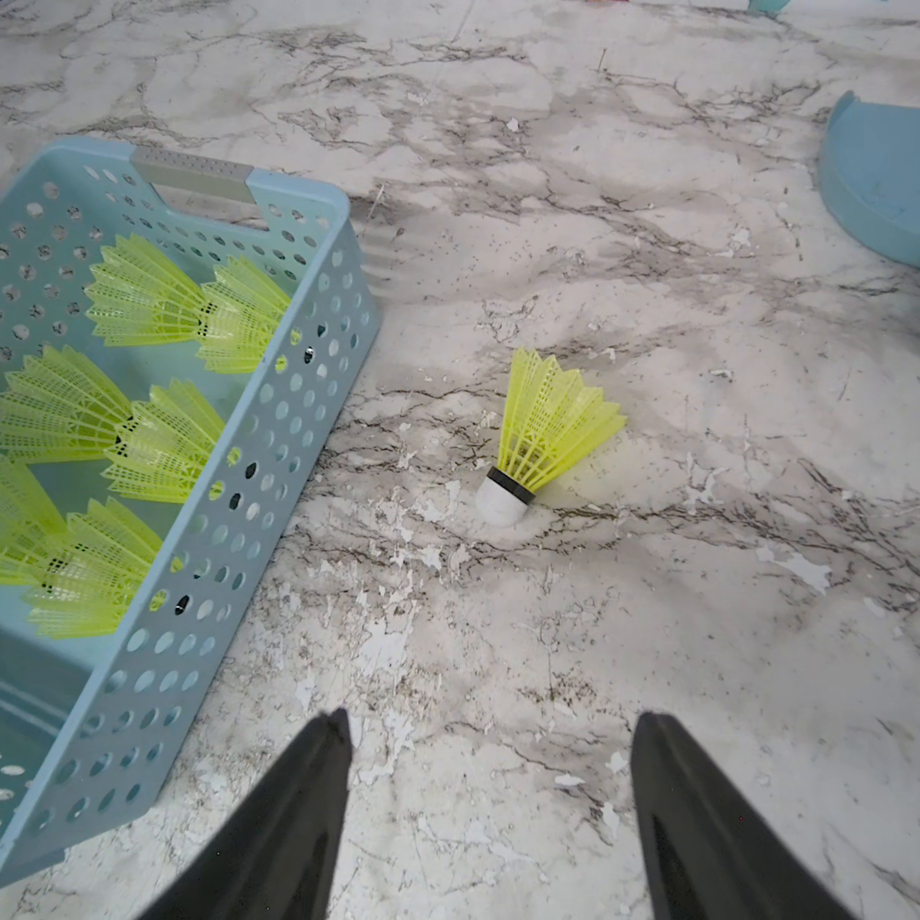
[request] To back away from the neon yellow shuttlecock at pixel [60, 413], should the gripper move toward the left or right side of the image?
[reply] right
[request] Suppose the robot wants the neon yellow shuttlecock at pixel [60, 413] dead centre in its view. Should it rotate the camera right or left?
[reply] left
